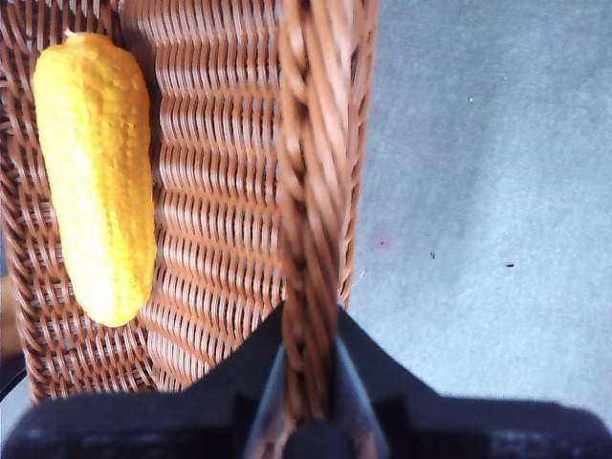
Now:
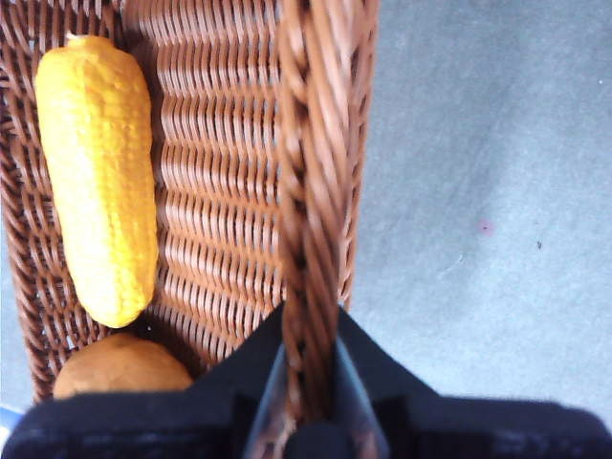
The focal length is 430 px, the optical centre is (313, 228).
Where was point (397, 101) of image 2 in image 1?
hidden
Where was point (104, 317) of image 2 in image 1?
moved
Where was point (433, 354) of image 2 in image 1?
hidden
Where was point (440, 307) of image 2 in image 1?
hidden
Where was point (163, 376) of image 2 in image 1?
hidden
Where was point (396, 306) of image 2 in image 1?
hidden
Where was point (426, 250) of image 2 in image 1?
hidden
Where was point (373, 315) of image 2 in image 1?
hidden
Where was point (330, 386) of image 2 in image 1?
on the gripper
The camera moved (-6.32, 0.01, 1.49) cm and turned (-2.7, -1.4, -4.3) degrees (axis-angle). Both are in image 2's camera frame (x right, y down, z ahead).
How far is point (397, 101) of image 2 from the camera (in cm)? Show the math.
Same point in image 1: hidden, so can't triangulate
Estimated depth ≈ 30.6 cm
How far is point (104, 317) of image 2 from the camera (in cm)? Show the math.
Same point in image 1: it moved, so can't triangulate
Estimated depth ≈ 21.8 cm
